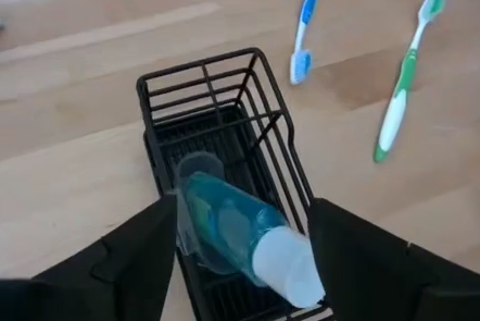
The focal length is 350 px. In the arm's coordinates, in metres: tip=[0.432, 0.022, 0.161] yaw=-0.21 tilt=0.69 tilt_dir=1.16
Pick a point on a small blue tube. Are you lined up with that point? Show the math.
Small blue tube: at (223, 224)
Going straight down, the gripper lands at: (212, 229)
Offset right in the picture ≈ 0.005 m
Offset up in the picture ≈ 0.002 m
Picture right, in the arm's axes = (cos(yaw), sin(yaw)) = (cos(-0.21), sin(-0.21)) = (0.978, -0.208)
Picture up, in the arm's axes = (-sin(yaw), cos(yaw)) = (0.208, 0.978)
Move = offset right · picture right + offset up · picture up = 0.005 · (0.978, -0.208) + 0.002 · (0.208, 0.978) = (0.005, 0.001) m
Goal = tip + move = (0.432, 0.022) + (0.005, 0.001) = (0.437, 0.023) m
Length of the move = √(0.005² + 0.001²) = 0.005 m
Lined up (within 0.02 m)? 0.005 < 0.02, so yes
